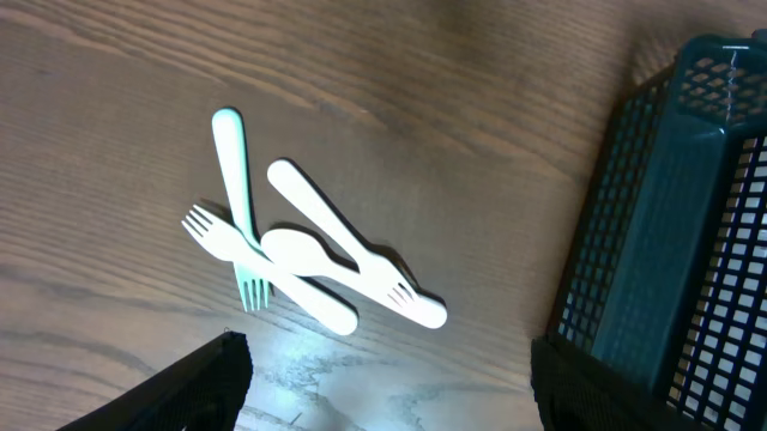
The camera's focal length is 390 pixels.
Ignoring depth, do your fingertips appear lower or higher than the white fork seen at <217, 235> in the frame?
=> Lower
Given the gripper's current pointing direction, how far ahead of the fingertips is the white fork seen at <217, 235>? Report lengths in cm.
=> About 19 centimetres
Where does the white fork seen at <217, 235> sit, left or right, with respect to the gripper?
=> Left
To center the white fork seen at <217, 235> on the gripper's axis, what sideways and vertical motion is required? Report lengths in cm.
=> Left by 13 centimetres and down by 7 centimetres
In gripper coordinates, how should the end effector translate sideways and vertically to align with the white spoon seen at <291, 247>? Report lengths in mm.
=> Left by 75 millimetres and down by 86 millimetres
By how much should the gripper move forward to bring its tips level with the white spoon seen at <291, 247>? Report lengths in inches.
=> About 8 inches
